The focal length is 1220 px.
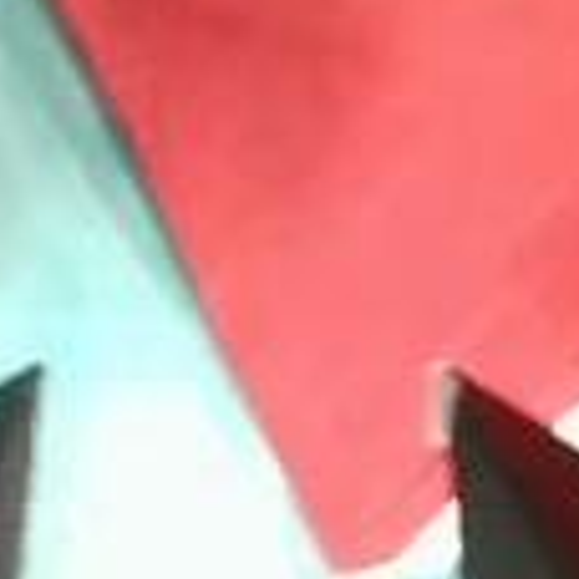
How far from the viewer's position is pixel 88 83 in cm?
19.6

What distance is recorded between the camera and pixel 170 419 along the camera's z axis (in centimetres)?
26.3

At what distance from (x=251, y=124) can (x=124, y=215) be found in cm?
2.8

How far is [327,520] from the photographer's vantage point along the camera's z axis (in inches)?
12.58

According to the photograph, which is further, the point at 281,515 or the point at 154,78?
the point at 281,515

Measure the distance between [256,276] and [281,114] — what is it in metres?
0.039

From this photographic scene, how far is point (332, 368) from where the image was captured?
0.277 meters

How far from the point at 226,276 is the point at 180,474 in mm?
59

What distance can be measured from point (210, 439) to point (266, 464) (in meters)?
0.023

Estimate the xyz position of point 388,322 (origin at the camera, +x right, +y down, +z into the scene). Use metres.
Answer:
(0.022, 0.007, 0.276)

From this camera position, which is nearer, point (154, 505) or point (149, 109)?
point (149, 109)

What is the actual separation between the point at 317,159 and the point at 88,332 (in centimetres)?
5.5

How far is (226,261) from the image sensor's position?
237 millimetres

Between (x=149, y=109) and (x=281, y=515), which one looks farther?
(x=281, y=515)

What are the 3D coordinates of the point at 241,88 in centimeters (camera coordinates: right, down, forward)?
(-0.8, -3.5, 21.0)

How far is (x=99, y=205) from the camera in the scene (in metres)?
0.215

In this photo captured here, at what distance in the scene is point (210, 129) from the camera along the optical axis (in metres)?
0.213

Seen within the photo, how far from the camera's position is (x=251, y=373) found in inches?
10.39

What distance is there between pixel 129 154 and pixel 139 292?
0.033 metres

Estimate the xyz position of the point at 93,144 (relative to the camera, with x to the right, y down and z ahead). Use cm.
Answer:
(-3.3, -2.5, 20.5)

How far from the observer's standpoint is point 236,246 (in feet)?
0.772
